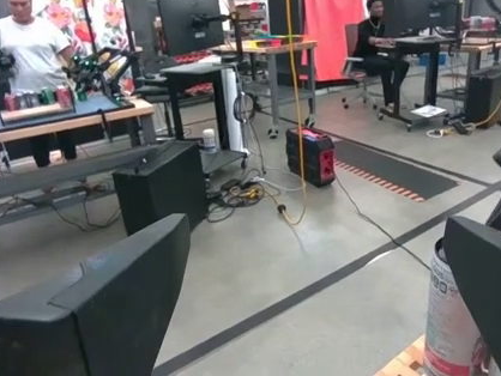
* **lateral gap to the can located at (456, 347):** 14.8 centimeters to the right
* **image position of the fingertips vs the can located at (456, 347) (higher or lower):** higher
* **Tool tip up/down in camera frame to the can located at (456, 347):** down
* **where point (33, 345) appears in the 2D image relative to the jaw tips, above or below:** below
